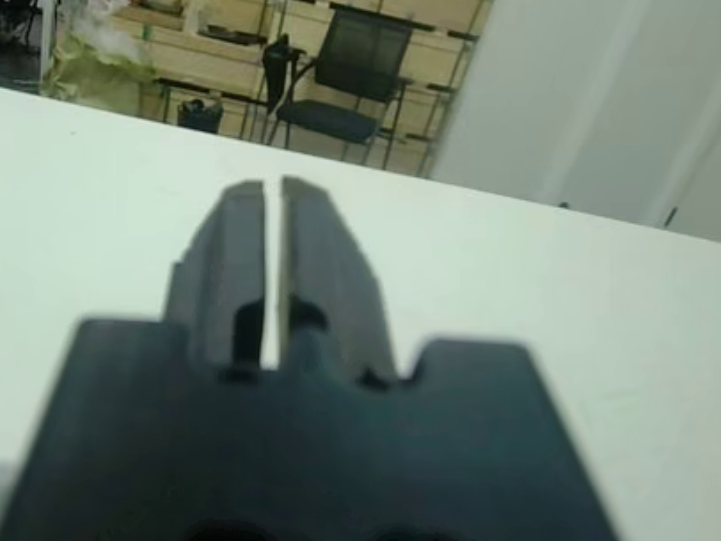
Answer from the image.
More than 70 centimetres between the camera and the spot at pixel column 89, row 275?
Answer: no
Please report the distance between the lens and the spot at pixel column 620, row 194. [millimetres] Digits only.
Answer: 2766
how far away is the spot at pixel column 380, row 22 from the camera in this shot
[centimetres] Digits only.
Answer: 234.7
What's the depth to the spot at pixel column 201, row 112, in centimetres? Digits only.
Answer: 219.1
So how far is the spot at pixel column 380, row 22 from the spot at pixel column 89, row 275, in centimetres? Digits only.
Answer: 236.6
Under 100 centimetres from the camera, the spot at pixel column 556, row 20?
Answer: no
